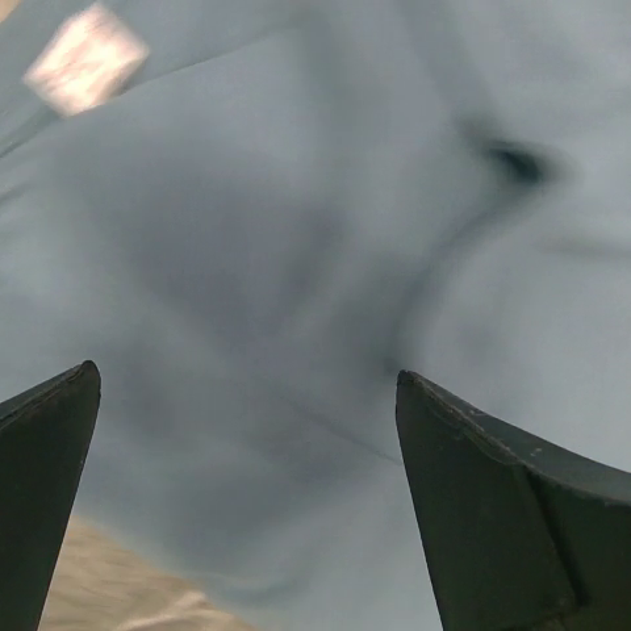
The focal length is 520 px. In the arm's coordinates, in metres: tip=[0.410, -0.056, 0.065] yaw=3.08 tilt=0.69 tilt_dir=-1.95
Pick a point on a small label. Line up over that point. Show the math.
Small label: pixel (93, 51)
Spot straight below the gripper: (220, 336)
Gap right in the picture ~ -0.040 m
Gap up in the picture ~ 0.096 m
Picture right, in the arm's axes = (cos(yaw), sin(yaw)) = (cos(3.08), sin(3.08)) = (-0.998, 0.062)
Picture up, in the arm's axes = (-sin(yaw), cos(yaw)) = (-0.062, -0.998)
Move = gap right * picture right + gap up * picture up = -0.040 * (-0.998, 0.062) + 0.096 * (-0.062, -0.998) = (0.034, -0.098) m
Target = tip + move = (0.410, -0.056) + (0.034, -0.098) = (0.444, -0.154) m
Distance to move = sqrt(0.034**2 + (-0.098)**2) = 0.104 m
Lined up before the move (within 0.02 m)? 0.104 >= 0.02, so no
